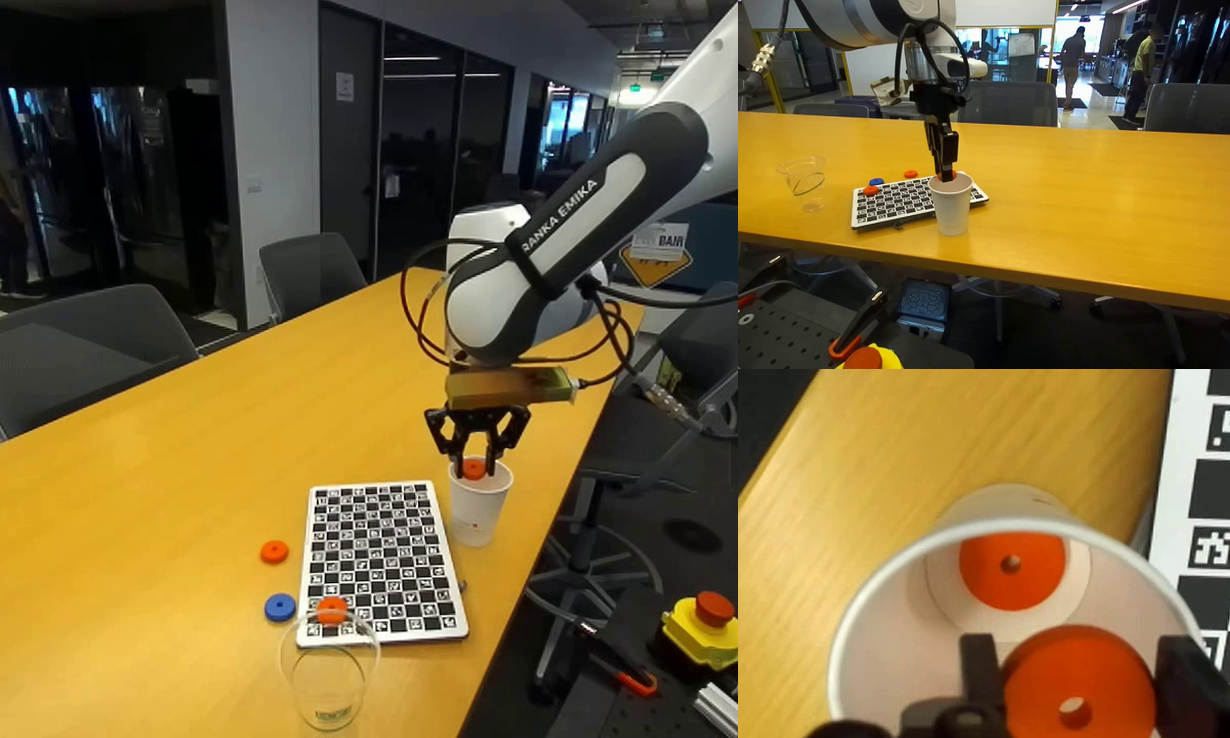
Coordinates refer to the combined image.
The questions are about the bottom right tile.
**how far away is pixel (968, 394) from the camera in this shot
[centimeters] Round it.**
27 centimeters

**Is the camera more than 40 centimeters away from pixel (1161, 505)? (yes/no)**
no

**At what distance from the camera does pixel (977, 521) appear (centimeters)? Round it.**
17 centimeters

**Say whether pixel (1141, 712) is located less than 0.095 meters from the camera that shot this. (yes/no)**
no

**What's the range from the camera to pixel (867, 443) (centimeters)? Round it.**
27 centimeters

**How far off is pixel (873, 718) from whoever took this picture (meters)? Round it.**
0.19 meters

